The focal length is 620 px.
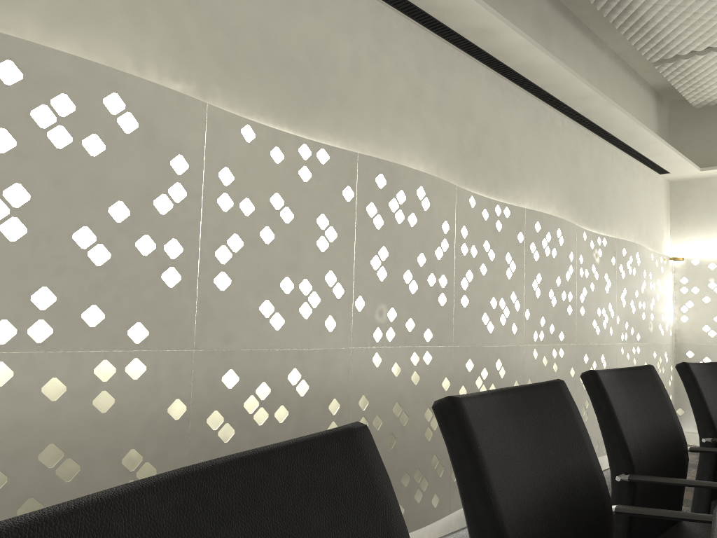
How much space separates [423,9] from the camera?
234 centimetres

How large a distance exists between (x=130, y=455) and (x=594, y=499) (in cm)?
108

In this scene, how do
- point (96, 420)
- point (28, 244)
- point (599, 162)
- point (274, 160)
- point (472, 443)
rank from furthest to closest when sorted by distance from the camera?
point (599, 162)
point (274, 160)
point (96, 420)
point (28, 244)
point (472, 443)

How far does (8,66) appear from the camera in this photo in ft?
4.41

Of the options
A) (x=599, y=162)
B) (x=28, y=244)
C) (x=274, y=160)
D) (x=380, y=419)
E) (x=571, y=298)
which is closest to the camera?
(x=28, y=244)

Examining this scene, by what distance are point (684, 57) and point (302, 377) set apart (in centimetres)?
330

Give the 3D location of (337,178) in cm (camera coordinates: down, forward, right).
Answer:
(-29, 202, -7)

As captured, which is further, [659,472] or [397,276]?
[397,276]

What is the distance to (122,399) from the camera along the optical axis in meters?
1.46

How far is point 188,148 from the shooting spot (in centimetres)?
160

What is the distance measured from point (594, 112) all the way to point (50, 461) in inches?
122

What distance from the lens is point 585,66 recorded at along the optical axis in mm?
3724

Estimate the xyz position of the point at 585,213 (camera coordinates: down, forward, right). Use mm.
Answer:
(-328, 3655, 1338)

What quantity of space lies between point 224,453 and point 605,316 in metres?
2.70

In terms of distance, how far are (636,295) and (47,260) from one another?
12.8 feet

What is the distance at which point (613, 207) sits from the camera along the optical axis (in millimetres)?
3997

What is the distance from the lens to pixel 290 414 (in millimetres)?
1816

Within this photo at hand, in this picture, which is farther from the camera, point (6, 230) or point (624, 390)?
point (624, 390)

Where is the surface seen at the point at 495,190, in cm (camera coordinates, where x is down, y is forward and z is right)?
(-37, 288, 64)

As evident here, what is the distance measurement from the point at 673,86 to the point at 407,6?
2.71m

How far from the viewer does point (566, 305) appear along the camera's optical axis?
329 cm

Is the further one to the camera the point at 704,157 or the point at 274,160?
the point at 704,157

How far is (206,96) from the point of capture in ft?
5.64
